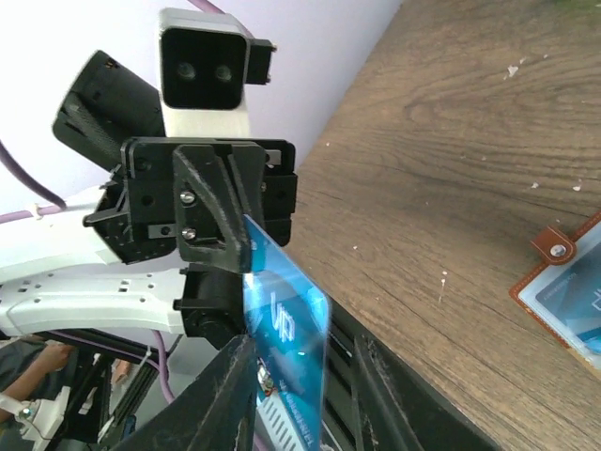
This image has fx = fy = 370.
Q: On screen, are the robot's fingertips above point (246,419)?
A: Yes.
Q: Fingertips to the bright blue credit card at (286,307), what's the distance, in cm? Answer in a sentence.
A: The fingertips are 2.8cm from the bright blue credit card at (286,307).
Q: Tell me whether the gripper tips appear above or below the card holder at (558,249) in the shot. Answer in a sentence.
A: The gripper tips appear below the card holder at (558,249) in the shot.
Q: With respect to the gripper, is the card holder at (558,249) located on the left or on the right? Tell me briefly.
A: The card holder? right.
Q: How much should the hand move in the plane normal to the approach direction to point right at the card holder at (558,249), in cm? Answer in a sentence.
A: To center the card holder at (558,249) on the tool axis, the gripper moves 18.4cm to the right and 5.5cm down.
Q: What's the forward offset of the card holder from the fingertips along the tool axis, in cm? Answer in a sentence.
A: I'd say 16.1cm.
